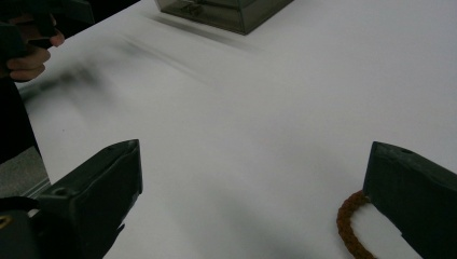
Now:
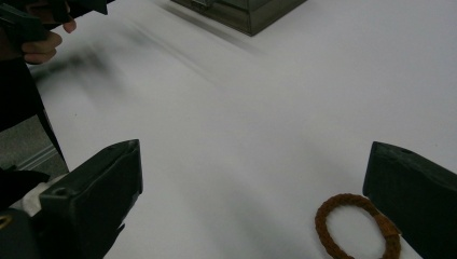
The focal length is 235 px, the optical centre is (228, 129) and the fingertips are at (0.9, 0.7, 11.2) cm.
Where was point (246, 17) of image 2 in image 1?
[237, 17]
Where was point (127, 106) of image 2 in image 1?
[118, 116]
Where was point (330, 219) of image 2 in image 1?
[354, 220]
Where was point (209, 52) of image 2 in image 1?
[202, 55]
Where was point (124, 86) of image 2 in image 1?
[115, 97]
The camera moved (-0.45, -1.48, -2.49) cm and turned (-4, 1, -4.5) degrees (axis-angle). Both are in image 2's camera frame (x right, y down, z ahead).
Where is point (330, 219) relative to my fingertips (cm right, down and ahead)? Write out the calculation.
In image 1: (354, 220)
Lens distortion: small
Corrected for the turn = (354, 220) rotated by (4, -1, 4.5) degrees = (339, 210)
Parallax in x = 339 - 330 = 9 px, too small to triangulate
Estimated depth ≈ 17.0 cm
Right of the camera = (x - centre x) * depth / focal length = (330 - 228) * 17.0 / 235 = 7.4 cm
Down from the camera = (y - centre y) * depth / focal length = (219 - 129) * 17.0 / 235 = 6.5 cm
From the fingertips = (right, down, depth) - fingertips = (7.4, 6.5, 17.0) - (0.9, 0.7, 11.2) = (6.5, 5.8, 5.8) cm
Is that point where the fingertips would close? no
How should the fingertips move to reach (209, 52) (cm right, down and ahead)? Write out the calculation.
In image 1: (202, 55)
Lens distortion: small
Corrected for the turn = (202, 55) rotated by (4, -1, 4.5) degrees = (204, 34)
Parallax in y = 34 - 52 = -18 px
Pixels from centre = 34 - 129 = -95 px
Depth = (focal length * move down - pixels from centre * move ahead) / parallax = (235 * (-1.48) - (-95) * (-2.49)) / (-18) = (-347.8 - 236.55) / (-18) = -584.35 / (-18) = 32.5 cm
Right of the camera = (x - centre x) * depth / focal length = (209 - 228) * 32.5 / 235 = -2.6 cm
Down from the camera = (y - centre y) * depth / focal length = (52 - 129) * 32.5 / 235 = -10.6 cm
From the fingertips = (right, down, depth) - fingertips = (-2.6, -10.6, 32.5) - (0.9, 0.7, 11.2) = (-3.5, -11.3, 21.3) cm
Is that point where the fingertips would close? no
